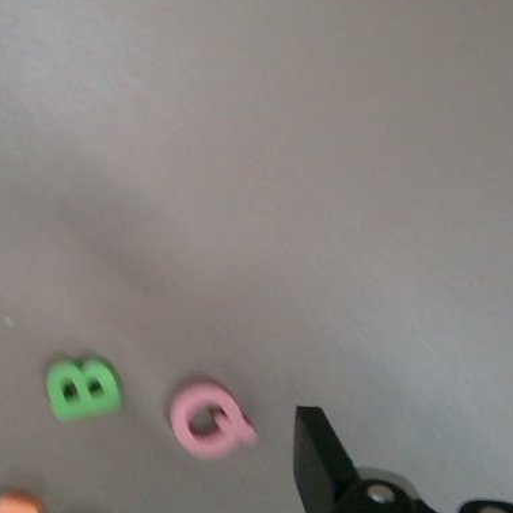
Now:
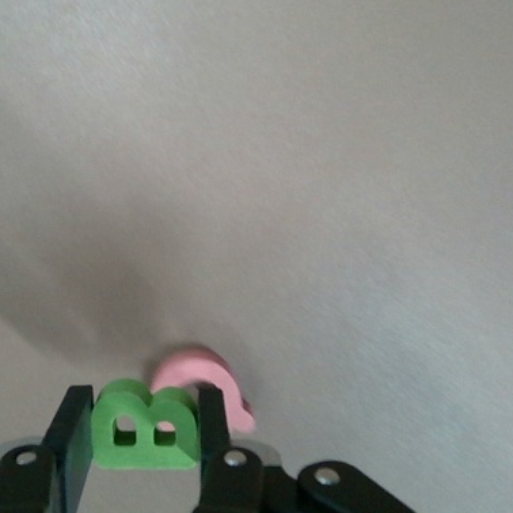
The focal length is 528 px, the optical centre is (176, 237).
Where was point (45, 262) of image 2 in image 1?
[78, 328]
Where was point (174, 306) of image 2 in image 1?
[180, 349]
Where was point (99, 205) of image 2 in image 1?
[114, 280]
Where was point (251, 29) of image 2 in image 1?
[209, 138]
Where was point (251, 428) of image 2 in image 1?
[252, 438]
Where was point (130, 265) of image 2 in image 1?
[143, 322]
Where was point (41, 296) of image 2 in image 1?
[78, 354]
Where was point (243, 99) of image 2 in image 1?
[210, 189]
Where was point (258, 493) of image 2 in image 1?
on the gripper
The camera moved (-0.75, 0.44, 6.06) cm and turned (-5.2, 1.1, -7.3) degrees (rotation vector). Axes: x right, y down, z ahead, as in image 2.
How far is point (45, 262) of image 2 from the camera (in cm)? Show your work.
In image 1: (78, 328)
Lens distortion: small
With the camera's turn undone = (78, 328) rotated by (5.2, -1.1, 7.3) degrees = (61, 266)
Disparity in x = 61 - 45 = 16 px
Pixels from centre = 61 - 176 = -115 px
Depth = (focal length * move right - pixels from centre * move ahead) / disparity = (528 * (-0.75) - (-115) * 6.06) / 16 = (-396 - (-696.9)) / 16 = 300.9 / 16 = 18.8 cm
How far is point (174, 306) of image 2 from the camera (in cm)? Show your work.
In image 1: (180, 349)
Lens distortion: small
With the camera's turn undone = (180, 349) rotated by (5.2, -1.1, 7.3) degrees = (159, 299)
Disparity in x = 159 - 174 = -15 px
Pixels from centre = 159 - 176 = -17 px
Depth = (focal length * move right - pixels from centre * move ahead) / disparity = (528 * (-0.75) - (-17) * 6.06) / (-15) = (-396 - (-103.02)) / (-15) = -292.98 / (-15) = 19.5 cm
